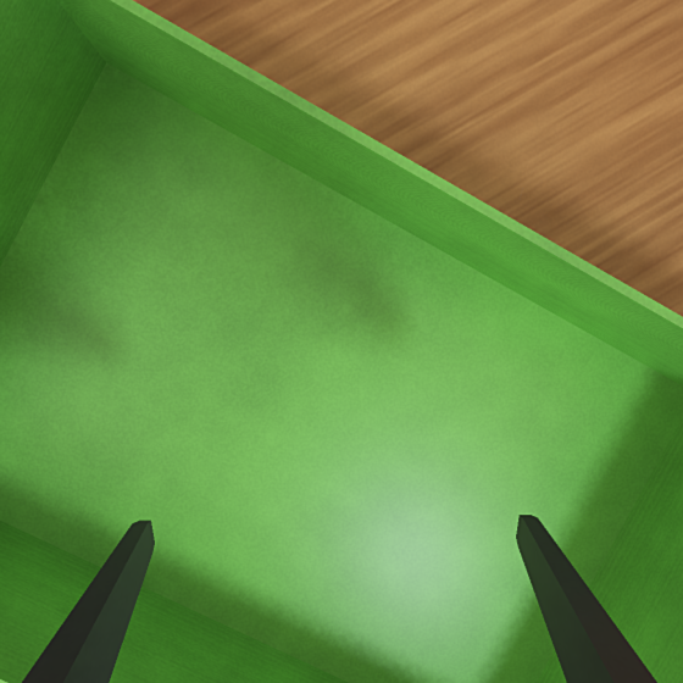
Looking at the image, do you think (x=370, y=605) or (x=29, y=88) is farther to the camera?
(x=370, y=605)

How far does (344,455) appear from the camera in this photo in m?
0.162

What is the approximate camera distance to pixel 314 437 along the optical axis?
161 millimetres

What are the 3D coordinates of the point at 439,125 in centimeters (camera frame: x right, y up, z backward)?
(2.8, 6.2, -16.1)

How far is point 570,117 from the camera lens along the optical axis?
0.537 feet

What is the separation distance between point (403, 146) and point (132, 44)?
7.4cm

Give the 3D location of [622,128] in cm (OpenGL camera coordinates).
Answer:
(8.2, 6.2, -16.5)

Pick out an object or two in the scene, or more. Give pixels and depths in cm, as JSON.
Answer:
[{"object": "bin", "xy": [303, 383], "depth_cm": 16.0}]

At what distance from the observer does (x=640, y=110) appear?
0.165 m

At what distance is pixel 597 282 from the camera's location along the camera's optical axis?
0.378 feet

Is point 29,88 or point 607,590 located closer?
point 29,88

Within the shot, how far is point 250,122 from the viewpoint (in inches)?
5.26

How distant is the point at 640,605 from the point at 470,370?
0.076 m

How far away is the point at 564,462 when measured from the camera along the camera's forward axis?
0.548 feet

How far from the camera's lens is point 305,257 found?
0.516ft

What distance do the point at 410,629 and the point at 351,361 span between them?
8.1 centimetres
